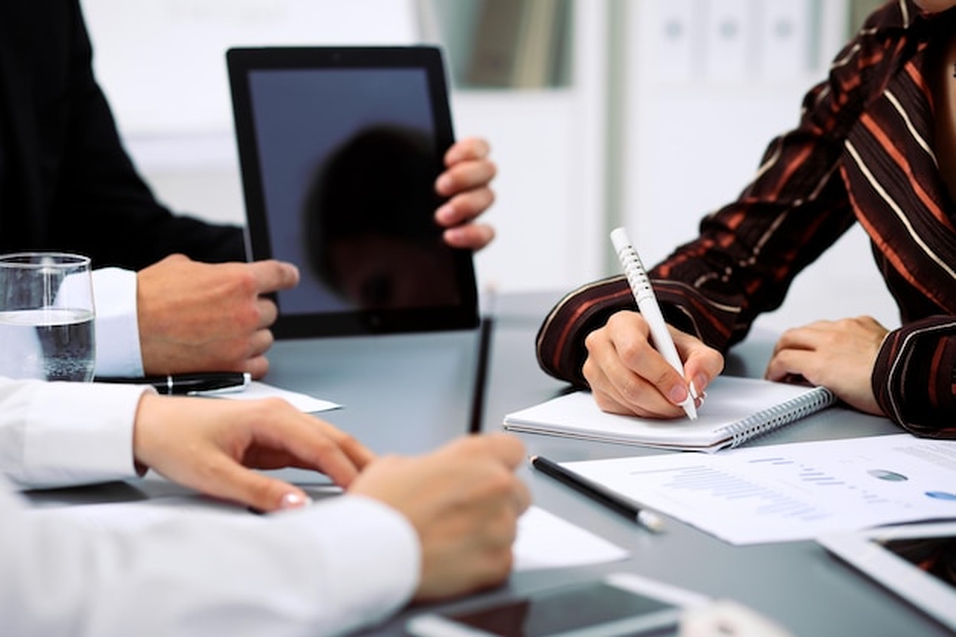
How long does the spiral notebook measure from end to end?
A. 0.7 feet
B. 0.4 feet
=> A.
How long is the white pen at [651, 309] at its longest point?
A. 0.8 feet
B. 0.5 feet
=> B.
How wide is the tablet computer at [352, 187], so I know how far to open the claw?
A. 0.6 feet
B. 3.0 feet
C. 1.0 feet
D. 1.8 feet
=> A.
